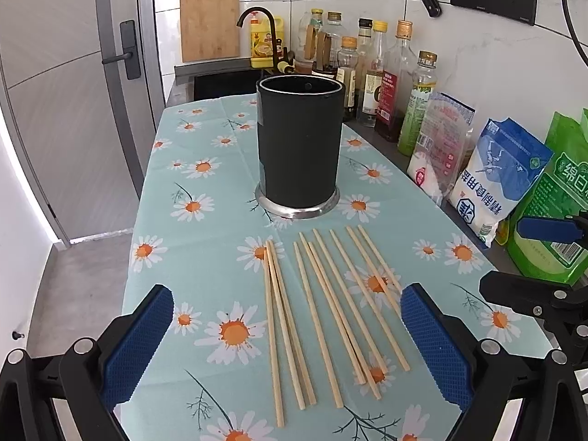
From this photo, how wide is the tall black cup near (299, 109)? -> 10.0 centimetres.
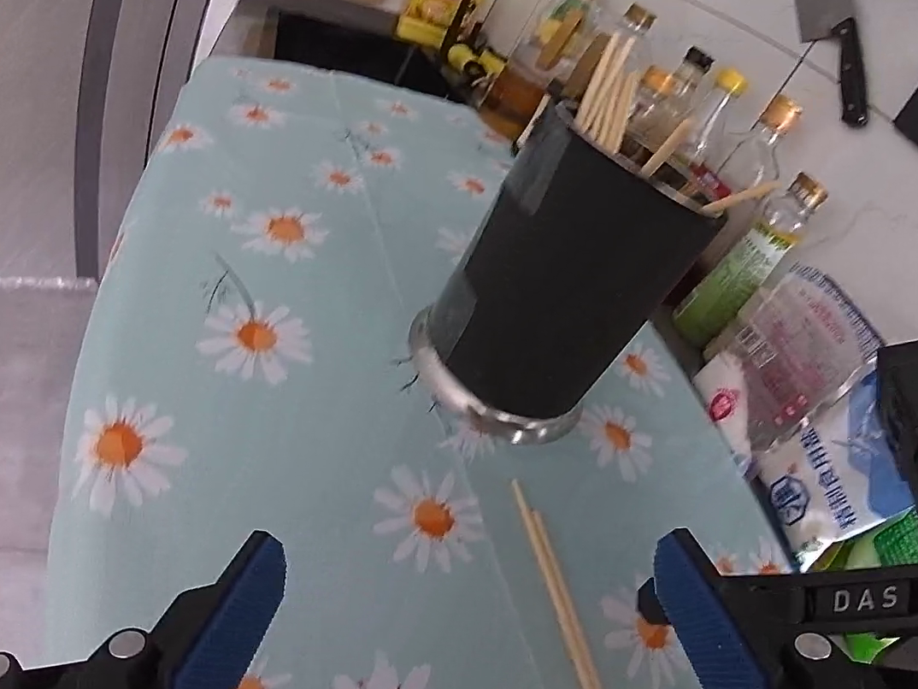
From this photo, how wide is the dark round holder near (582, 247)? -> 9.6 centimetres.
